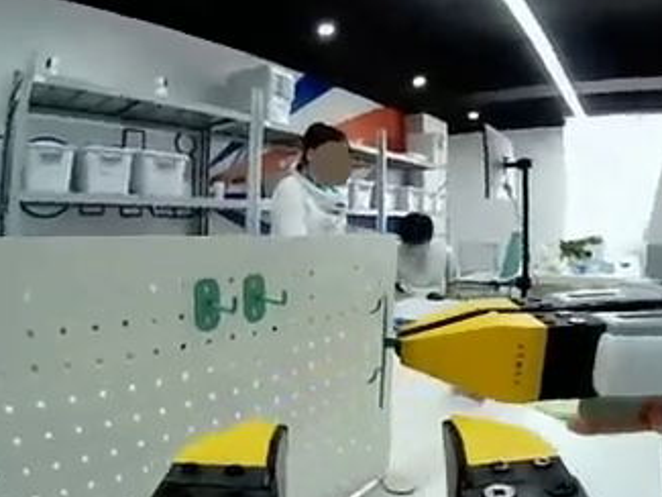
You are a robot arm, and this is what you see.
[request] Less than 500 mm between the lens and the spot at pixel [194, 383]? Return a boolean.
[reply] true
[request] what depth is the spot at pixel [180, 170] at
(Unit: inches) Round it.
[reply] 91
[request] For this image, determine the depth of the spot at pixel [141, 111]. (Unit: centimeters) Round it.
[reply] 235
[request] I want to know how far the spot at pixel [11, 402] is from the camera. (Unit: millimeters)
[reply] 223
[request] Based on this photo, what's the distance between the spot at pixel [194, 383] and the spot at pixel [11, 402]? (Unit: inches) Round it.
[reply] 6
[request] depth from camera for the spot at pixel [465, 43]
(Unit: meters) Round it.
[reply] 3.71
